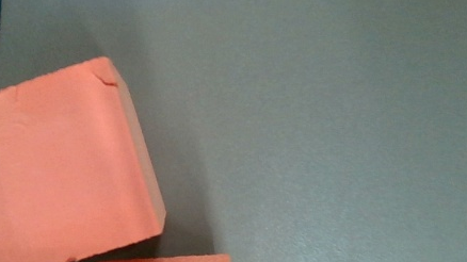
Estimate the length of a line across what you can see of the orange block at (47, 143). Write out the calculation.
True size ≈ 6.0 cm
Edge pixels: (27, 82), (84, 257)
Size in the image = √((84 - 27)² + (257 - 82)²) = 184 px
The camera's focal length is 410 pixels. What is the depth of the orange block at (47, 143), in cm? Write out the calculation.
Depth = focal length · true size / size in the image = 410 · 6.0 / 184 = 13.4 cm
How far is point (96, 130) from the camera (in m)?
0.134
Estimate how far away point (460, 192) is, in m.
0.192
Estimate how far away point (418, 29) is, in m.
0.189
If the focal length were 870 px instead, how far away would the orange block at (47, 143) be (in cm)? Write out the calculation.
Depth = focal length · true size / size in the image = 870 · 6.0 / 184 = 28.4 cm
